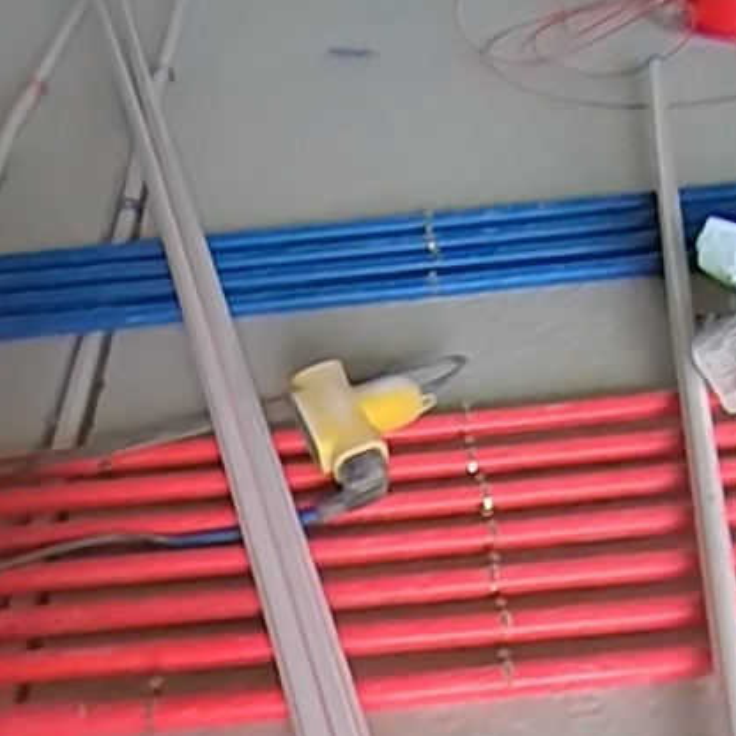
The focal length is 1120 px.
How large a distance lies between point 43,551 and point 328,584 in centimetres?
20.9

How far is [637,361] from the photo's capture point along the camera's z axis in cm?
94.8

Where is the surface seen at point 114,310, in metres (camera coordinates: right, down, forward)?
(-0.241, -0.054, 1.067)

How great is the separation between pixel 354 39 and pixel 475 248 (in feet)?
2.037

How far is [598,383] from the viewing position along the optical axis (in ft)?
3.080

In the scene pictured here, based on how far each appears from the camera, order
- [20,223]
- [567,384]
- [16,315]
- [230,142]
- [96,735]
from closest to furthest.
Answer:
[96,735], [567,384], [16,315], [230,142], [20,223]

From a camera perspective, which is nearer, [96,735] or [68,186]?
[96,735]

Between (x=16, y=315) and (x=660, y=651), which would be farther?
(x=16, y=315)

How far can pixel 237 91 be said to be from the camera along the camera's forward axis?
156.6cm

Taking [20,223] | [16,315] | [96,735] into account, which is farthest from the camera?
[20,223]

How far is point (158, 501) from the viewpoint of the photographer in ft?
2.713

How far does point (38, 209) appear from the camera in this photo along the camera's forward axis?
173.8 cm

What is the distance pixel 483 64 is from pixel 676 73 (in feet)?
0.947

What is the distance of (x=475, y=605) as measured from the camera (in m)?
0.726

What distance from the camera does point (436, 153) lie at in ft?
5.172

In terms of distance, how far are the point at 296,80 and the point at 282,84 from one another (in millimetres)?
23

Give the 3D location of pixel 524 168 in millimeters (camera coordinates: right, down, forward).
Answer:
(209, -265, 1513)

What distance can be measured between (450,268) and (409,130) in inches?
21.87

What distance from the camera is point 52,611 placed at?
74.3 centimetres

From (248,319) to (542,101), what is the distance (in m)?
0.680

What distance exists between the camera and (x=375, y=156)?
1.599 meters

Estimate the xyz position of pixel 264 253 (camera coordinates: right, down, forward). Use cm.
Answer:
(-10.2, -11.2, 111.4)

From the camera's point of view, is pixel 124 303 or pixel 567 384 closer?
pixel 567 384
